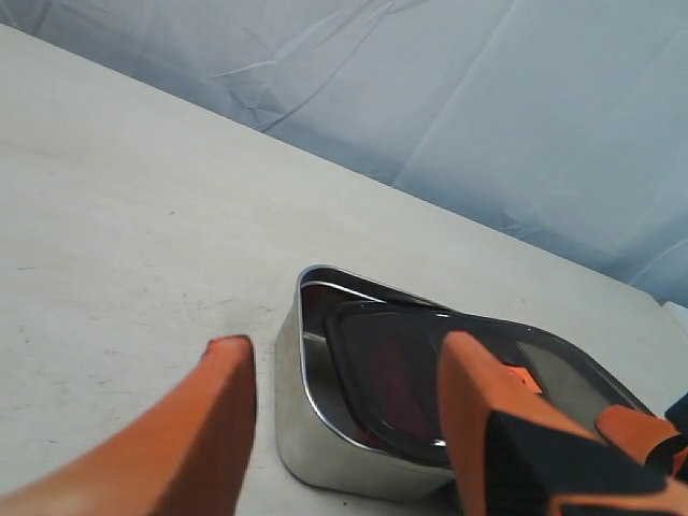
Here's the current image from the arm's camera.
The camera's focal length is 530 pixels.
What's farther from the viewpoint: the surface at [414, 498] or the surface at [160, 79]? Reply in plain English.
The surface at [160, 79] is more distant.

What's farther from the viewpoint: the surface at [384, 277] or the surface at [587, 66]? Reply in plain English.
The surface at [587, 66] is more distant.

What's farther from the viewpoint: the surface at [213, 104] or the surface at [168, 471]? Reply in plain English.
The surface at [213, 104] is more distant.

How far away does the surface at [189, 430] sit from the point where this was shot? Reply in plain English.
The camera is 7.8 cm from the surface at [189, 430].

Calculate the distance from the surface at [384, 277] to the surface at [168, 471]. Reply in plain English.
My estimate is 48.2 cm.

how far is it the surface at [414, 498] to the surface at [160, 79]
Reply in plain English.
Estimated: 54.3 cm.

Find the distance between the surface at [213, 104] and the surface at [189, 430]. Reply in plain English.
Looks like 64.5 cm.

